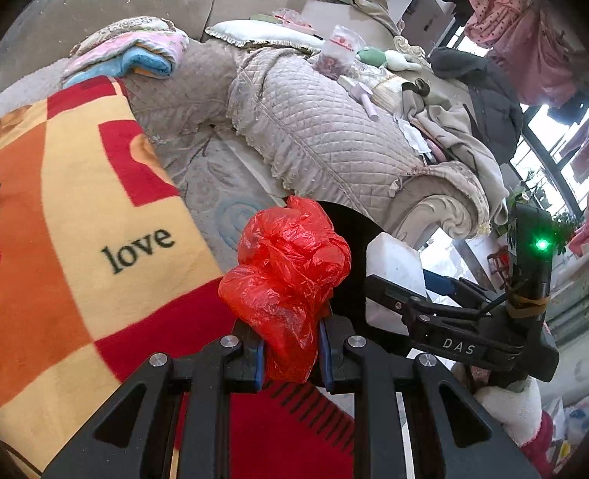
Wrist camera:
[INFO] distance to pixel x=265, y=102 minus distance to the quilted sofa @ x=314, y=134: 11.6 cm.
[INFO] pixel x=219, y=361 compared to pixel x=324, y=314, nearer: Pixel x=219, y=361.
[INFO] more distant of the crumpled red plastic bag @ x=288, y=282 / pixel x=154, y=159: Pixel x=154, y=159.
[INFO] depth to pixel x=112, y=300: 11.8 cm.
